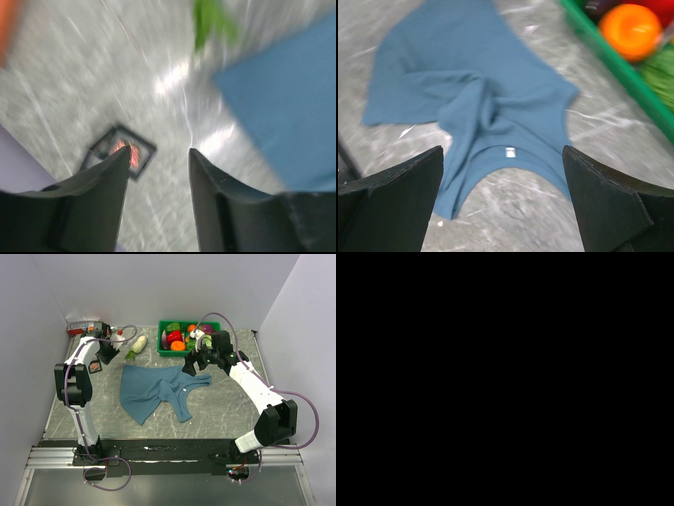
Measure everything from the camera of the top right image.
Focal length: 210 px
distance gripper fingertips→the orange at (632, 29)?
Approximately 286 millimetres.
